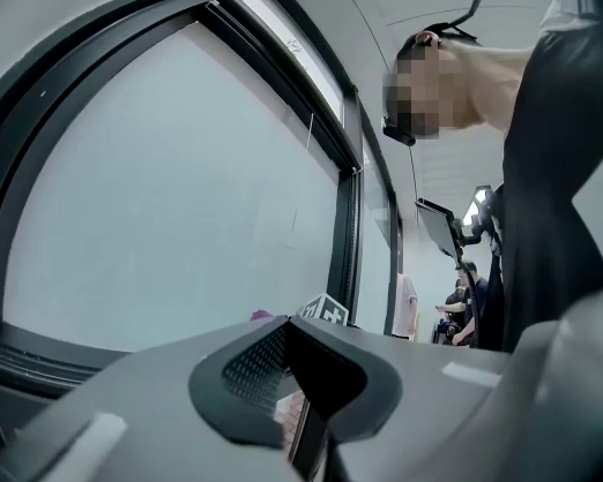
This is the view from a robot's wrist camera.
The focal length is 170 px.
What's the camera's distance to the point at 406,166?
76.0 inches.
What's the z-distance of the point at 181,171 from the camera?
9.9 inches.
Tell me the distance between the point at 231,91 and the point at 181,171.
9.9 inches.
How far back from the lens is the point at 351,182?
30.3 inches.
Of the point at 341,84 and the point at 143,309, which has the smaller depth?
The point at 143,309.
Length of the straight line joining the point at 351,182 and the point at 341,84?
37.2 inches.
